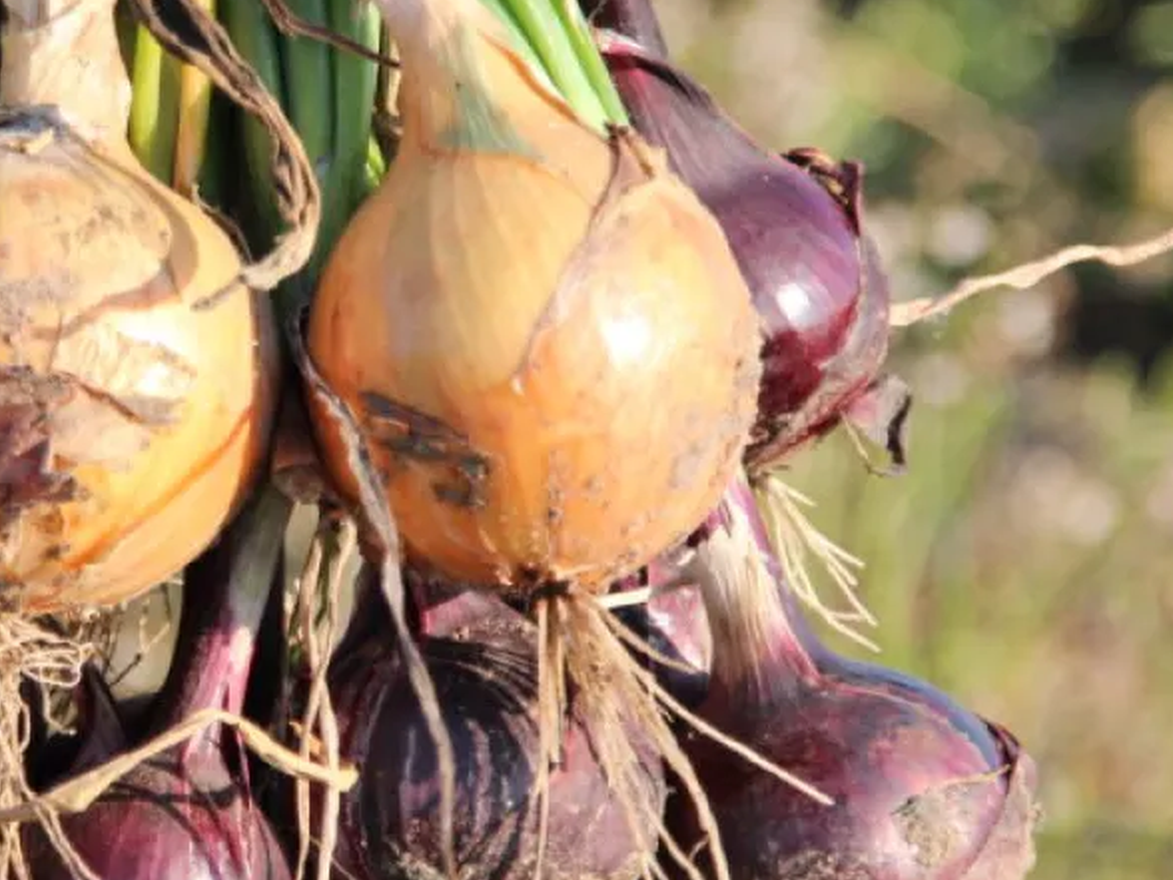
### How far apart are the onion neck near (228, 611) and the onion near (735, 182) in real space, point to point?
roughly 10.3 centimetres

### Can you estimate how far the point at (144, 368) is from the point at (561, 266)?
roughly 5.9 centimetres

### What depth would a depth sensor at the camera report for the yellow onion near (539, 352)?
roughly 54.8 centimetres

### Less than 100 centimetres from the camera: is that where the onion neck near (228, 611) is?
yes

